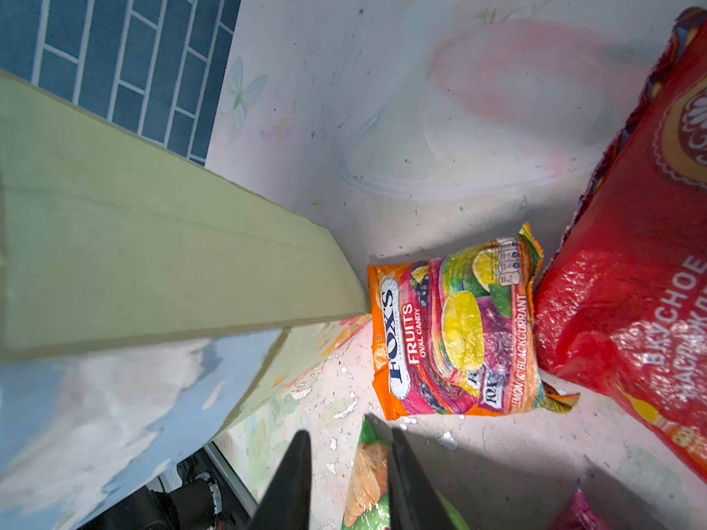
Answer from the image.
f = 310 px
Query: You're trying to reach the large red packet at x=653, y=299. Move left or right?
Result: right
Query: you need to point at the large red packet at x=653, y=299 - up or down in your camera picture?
Result: up
Query: What is the distance between the camera and the large red packet at x=653, y=299?
Result: 142 millimetres
